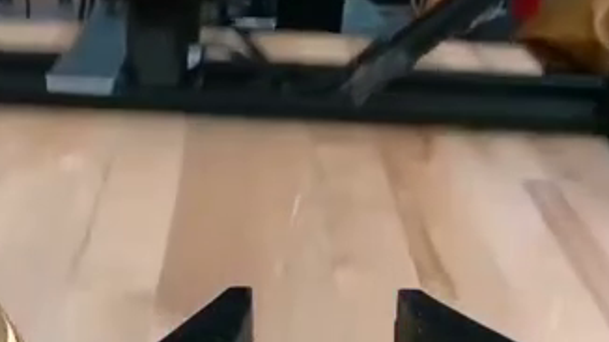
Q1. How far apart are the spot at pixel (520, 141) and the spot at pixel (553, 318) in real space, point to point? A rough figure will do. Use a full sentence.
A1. The spot at pixel (553, 318) lies at a distance from the spot at pixel (520, 141) of about 7 inches.

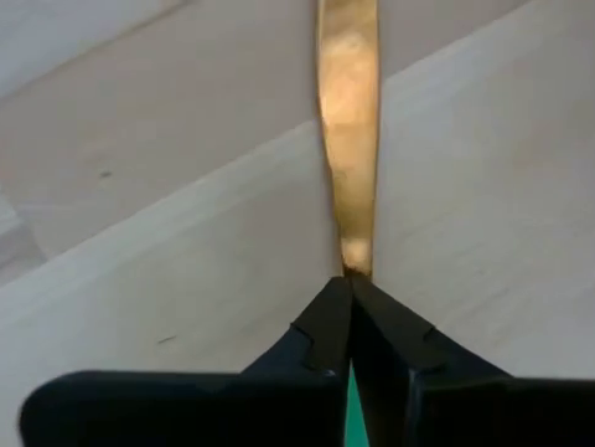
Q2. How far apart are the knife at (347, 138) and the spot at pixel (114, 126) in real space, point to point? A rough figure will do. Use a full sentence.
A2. The spot at pixel (114, 126) lies at a distance from the knife at (347, 138) of about 3 inches.

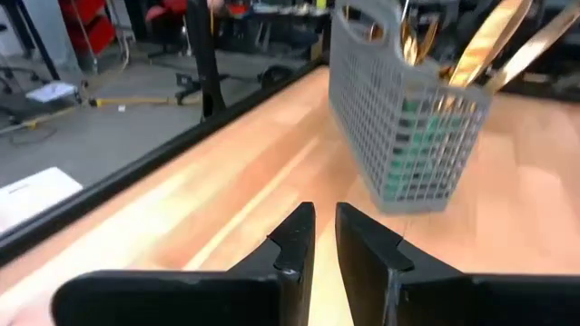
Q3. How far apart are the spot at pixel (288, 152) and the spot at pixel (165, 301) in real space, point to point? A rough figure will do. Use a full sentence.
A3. The spot at pixel (165, 301) lies at a distance from the spot at pixel (288, 152) of about 15 inches.

